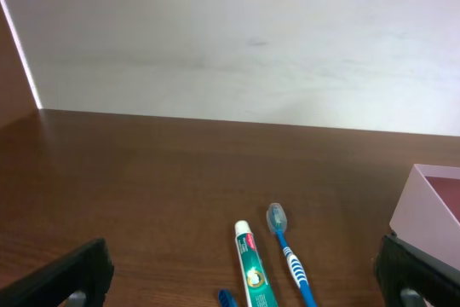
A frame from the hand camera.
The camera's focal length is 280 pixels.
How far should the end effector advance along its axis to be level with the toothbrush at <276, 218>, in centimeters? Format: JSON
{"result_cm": 19.1}

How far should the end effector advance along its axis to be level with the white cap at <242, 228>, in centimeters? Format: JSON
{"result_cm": 17.1}

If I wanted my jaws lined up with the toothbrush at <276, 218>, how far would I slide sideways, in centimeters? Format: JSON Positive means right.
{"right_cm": 3.7}

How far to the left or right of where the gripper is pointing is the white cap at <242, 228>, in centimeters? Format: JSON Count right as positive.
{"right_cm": -0.4}

